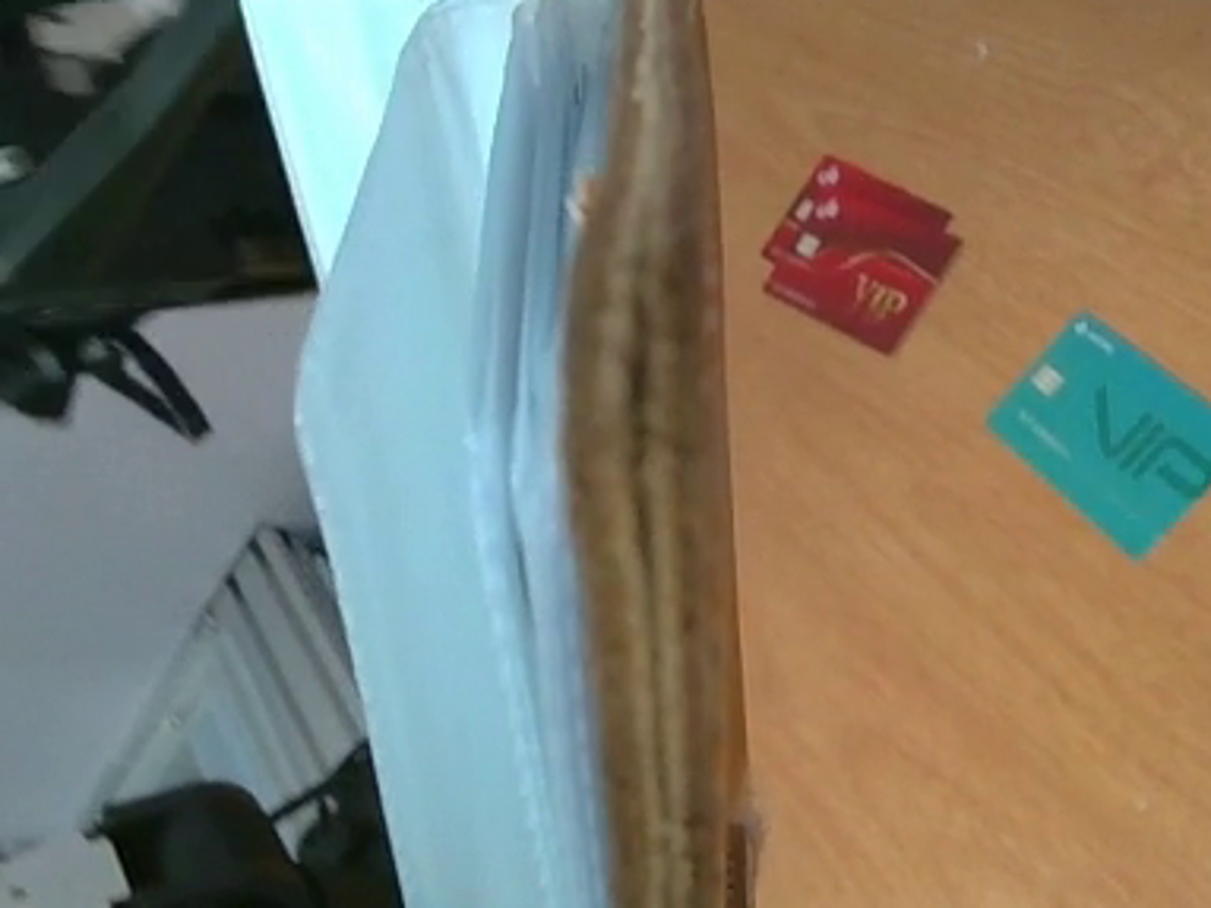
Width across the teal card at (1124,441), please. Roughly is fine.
roughly 2 inches
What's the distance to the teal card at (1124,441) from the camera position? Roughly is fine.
roughly 17 inches
